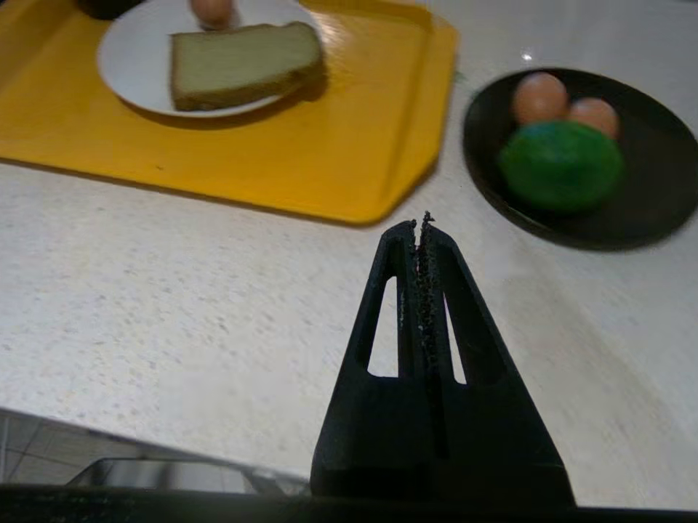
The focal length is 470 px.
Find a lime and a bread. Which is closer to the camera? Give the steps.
Lime: pixel (560, 165), depth ≈ 31.1 cm
Bread: pixel (243, 63), depth ≈ 39.4 cm
Depths: 31.1 < 39.4
Closer to the camera: lime
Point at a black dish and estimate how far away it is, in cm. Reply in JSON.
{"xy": [660, 182], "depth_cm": 37.8}
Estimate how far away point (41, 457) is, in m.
1.008
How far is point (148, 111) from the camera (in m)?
0.402
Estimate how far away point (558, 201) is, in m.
0.327
